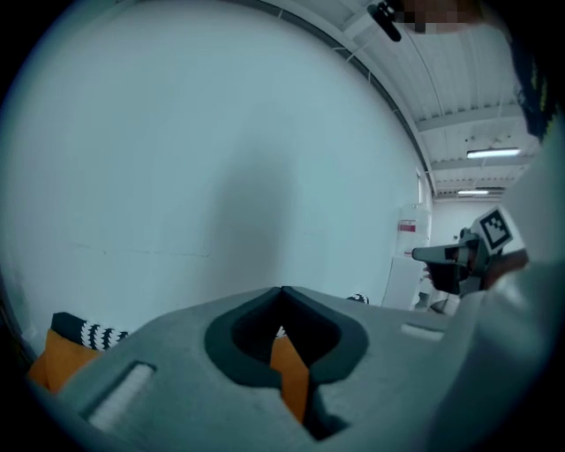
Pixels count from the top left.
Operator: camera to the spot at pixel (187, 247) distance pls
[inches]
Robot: I'd say 12.6 inches.
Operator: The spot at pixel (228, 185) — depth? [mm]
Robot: Roughly 364 millimetres.
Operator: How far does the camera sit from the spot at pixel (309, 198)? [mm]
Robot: The depth is 504 millimetres.
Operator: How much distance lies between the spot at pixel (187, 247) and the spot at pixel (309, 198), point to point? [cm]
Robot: Approximately 44.2 centimetres.
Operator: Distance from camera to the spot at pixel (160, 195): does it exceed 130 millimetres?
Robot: yep
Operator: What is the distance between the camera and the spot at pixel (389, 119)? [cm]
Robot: About 102.9 centimetres.
